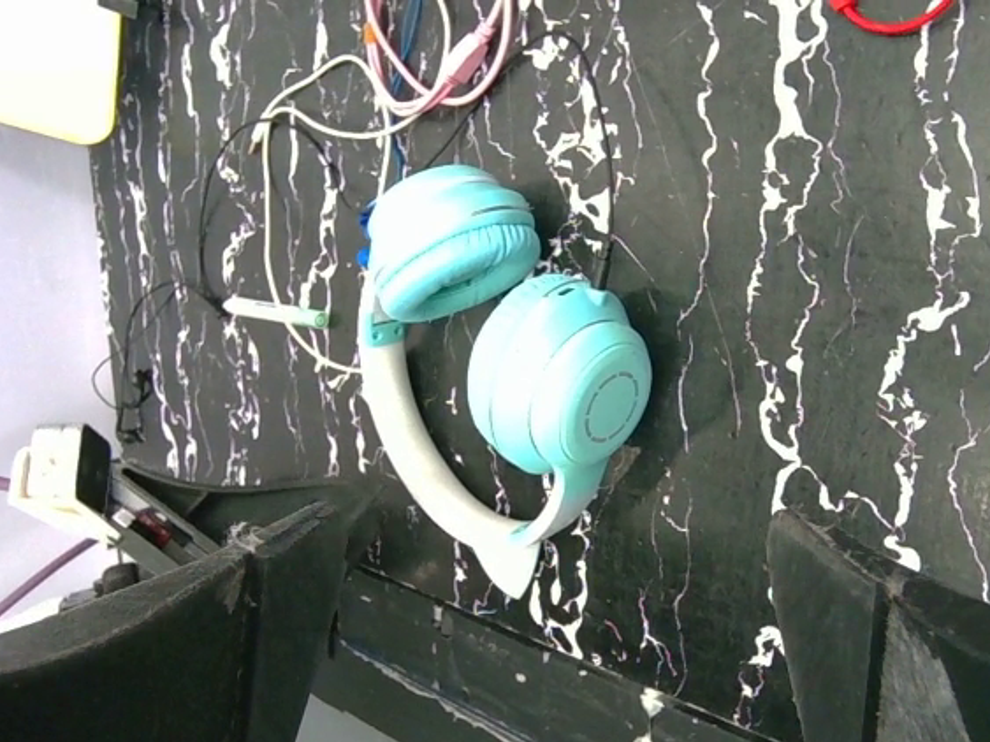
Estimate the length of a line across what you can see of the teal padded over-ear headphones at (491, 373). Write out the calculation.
Actual span: about 15.9 cm
Endpoints: (372, 243), (596, 488)
Span in pixels = sqrt((596 - 372)^2 + (488 - 243)^2) = 332 px
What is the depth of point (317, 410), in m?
0.545
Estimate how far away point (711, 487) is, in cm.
35.4
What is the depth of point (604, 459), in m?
0.359
